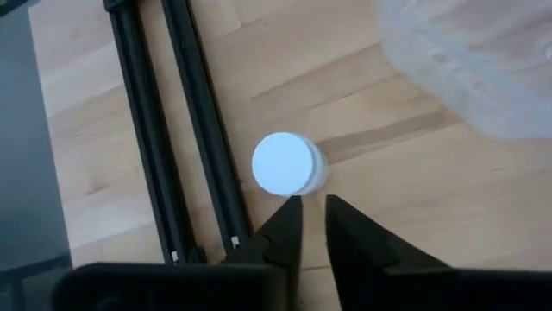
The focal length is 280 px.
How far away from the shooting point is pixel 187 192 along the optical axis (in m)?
0.25

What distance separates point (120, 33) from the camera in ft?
0.89

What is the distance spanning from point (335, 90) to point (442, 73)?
80 mm

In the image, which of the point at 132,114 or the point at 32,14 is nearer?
the point at 132,114

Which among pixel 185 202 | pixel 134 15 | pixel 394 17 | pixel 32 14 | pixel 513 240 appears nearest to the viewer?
pixel 513 240

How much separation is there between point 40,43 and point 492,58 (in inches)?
17.45

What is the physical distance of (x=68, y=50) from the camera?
0.974 ft

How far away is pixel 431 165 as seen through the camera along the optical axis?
20.6 cm

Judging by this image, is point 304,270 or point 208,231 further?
point 208,231

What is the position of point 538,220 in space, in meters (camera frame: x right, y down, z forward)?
(0.176, 0.042, 0.187)

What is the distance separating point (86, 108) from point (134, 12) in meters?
0.11

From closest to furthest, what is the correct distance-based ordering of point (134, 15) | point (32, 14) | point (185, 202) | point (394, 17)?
point (394, 17) → point (185, 202) → point (134, 15) → point (32, 14)

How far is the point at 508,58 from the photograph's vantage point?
0.20m

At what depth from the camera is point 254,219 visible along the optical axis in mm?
236

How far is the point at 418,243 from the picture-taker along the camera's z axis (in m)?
0.20

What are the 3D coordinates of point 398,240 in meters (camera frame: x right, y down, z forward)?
(0.030, 0.020, 0.069)

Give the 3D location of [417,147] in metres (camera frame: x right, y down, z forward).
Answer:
(0.104, -0.009, 0.209)

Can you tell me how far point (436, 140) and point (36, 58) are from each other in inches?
16.46

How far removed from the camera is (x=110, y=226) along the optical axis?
0.27 meters

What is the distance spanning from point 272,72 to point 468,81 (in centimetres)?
15.1

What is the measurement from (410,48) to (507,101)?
0.253 ft

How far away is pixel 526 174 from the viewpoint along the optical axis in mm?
191
